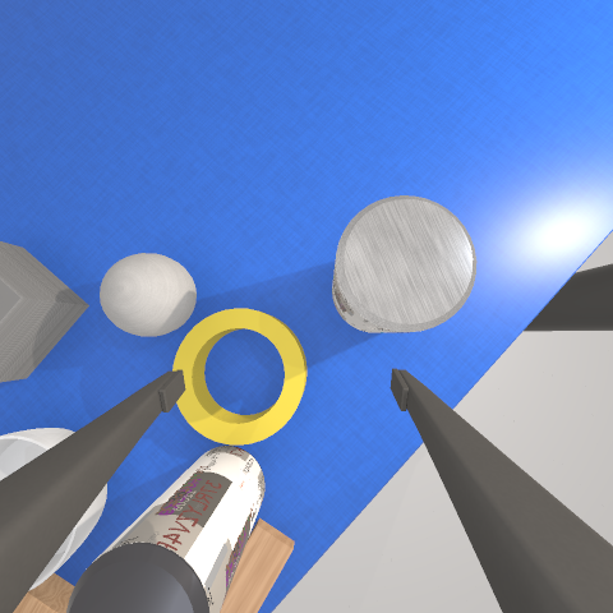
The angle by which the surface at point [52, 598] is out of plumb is 0 degrees.
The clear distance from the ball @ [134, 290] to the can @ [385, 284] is 0.113 metres.
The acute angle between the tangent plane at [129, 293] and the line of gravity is 80 degrees.
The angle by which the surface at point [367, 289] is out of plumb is 90 degrees.
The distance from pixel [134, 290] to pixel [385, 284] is 0.168 metres.
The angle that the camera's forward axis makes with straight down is 7 degrees.
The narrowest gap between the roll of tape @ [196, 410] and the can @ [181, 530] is 0.009 metres.
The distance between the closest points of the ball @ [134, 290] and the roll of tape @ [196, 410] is 0.008 metres.
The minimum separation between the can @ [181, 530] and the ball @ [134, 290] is 0.103 metres.
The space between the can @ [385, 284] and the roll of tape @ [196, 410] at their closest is 0.043 metres.
